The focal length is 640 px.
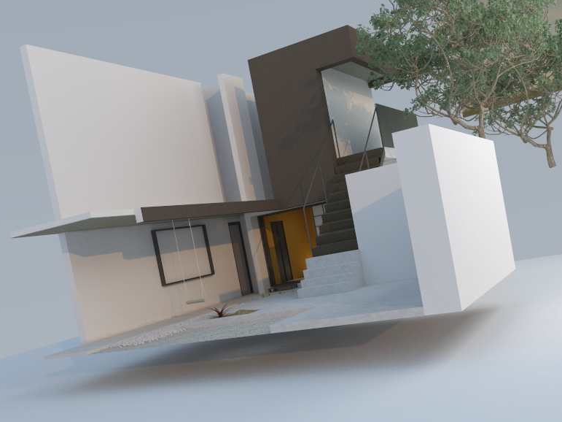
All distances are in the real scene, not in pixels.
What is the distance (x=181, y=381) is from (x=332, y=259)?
4.14 meters

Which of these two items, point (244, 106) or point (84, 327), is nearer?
point (84, 327)

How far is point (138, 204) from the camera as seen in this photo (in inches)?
572

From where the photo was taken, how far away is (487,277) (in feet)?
30.9

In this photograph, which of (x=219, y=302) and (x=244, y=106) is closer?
(x=219, y=302)

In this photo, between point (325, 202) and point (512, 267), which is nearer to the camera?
point (512, 267)

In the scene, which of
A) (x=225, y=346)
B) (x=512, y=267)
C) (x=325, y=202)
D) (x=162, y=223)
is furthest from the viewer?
(x=325, y=202)

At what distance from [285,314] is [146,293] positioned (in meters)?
4.40

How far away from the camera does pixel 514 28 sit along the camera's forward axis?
13070mm

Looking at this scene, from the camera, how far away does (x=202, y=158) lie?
17014 millimetres

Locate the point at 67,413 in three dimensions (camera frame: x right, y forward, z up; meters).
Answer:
(-3.18, 9.51, -3.01)

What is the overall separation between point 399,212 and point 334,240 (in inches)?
68.5

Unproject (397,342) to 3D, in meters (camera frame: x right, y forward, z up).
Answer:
(1.86, 10.08, -2.09)

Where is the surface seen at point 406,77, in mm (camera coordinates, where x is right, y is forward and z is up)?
(2723, 14152, 2872)

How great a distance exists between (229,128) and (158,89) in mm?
2090

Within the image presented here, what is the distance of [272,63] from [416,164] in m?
8.70

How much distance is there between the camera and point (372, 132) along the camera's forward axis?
1814cm

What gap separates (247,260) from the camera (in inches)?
707

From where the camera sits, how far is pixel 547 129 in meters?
19.3

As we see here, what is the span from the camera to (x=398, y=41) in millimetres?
13310

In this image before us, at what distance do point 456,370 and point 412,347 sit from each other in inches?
76.5

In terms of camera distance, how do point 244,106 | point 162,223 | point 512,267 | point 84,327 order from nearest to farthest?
point 512,267
point 84,327
point 162,223
point 244,106

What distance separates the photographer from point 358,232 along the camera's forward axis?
42.1 ft
